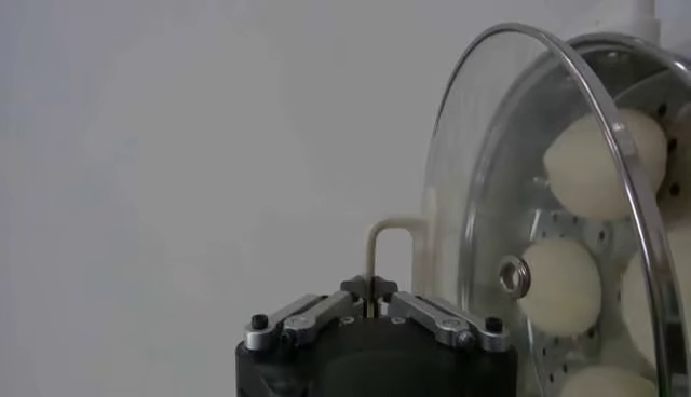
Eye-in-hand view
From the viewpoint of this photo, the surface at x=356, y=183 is 20.3 inches away.
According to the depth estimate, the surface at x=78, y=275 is 20.6 inches from the camera.
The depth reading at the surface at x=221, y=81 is 20.0 inches.
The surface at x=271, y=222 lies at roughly 20.4 inches from the camera.
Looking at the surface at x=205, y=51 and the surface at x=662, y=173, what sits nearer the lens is the surface at x=662, y=173.
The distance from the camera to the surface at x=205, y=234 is 20.4 inches.
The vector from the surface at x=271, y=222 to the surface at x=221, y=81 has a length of 8.5 inches.
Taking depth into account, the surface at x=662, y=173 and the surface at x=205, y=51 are 20.8 inches apart.
